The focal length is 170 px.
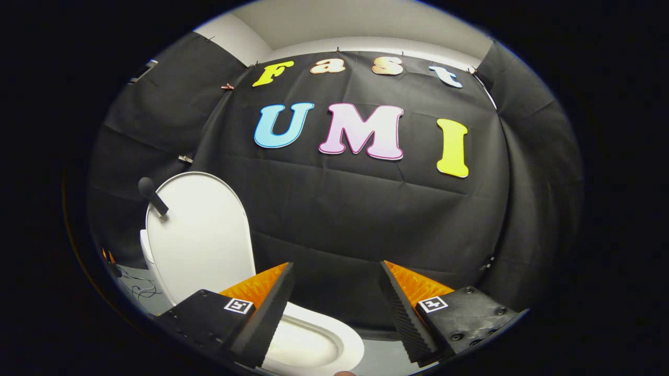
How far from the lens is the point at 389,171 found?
676mm

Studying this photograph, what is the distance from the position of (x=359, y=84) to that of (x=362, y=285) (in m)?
1.19

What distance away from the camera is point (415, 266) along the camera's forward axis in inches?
22.79

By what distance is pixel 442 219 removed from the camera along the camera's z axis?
59.5 centimetres

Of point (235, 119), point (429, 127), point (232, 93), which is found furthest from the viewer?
point (232, 93)

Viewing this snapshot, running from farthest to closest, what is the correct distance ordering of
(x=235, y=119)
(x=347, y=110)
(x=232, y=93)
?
1. (x=232, y=93)
2. (x=235, y=119)
3. (x=347, y=110)

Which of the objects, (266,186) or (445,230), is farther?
(266,186)

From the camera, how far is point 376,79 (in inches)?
31.20

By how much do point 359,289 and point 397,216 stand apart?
38.1 centimetres

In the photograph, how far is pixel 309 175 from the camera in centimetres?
73.6

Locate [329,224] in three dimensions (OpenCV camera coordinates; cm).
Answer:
(-3.7, 13.8, 67.8)

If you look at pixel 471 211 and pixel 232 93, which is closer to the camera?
pixel 471 211

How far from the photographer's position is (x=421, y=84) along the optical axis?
733 mm

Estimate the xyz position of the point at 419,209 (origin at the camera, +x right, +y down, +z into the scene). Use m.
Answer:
(0.321, 0.065, 0.622)

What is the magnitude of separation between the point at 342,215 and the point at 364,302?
447 mm

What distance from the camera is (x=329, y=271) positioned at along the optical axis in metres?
0.64

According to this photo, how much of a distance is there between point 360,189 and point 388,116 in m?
0.44

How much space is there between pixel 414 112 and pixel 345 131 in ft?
1.24

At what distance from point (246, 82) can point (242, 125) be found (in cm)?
68.0

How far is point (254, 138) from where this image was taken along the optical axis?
0.84 metres

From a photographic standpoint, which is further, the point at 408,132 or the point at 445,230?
the point at 408,132

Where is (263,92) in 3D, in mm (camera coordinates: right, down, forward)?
(-547, -854, 938)

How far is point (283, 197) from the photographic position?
0.74 meters
